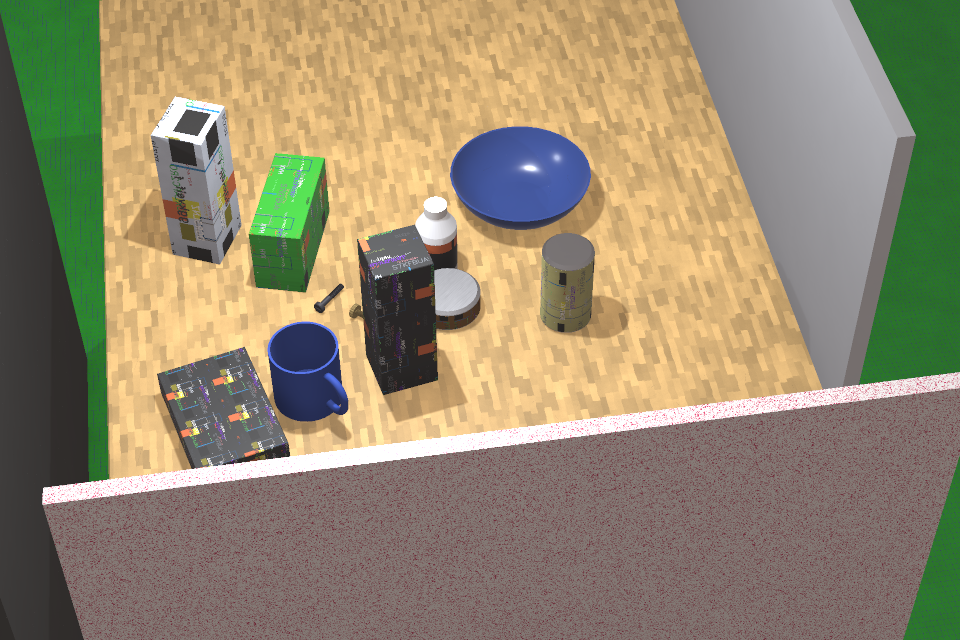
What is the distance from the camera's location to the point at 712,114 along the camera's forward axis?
2.58 metres

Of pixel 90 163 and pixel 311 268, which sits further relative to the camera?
pixel 90 163

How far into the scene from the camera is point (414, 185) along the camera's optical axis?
2.48 m

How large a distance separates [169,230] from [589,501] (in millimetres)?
823

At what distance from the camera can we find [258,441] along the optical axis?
2122 millimetres

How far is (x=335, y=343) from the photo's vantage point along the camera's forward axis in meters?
2.16

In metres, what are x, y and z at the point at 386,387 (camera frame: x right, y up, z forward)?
(-0.116, -0.084, 2.208)

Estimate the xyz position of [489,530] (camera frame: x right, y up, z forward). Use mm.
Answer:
(10, -213, 1801)

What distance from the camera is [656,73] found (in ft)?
8.67

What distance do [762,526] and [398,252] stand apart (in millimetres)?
540

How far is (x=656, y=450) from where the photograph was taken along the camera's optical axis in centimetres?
174.8

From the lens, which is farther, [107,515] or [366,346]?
[366,346]

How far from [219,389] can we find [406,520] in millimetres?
493

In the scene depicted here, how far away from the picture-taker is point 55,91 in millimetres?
3905

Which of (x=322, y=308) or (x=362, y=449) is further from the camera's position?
(x=322, y=308)

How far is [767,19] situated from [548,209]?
0.40m

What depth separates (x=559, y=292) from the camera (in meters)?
2.23
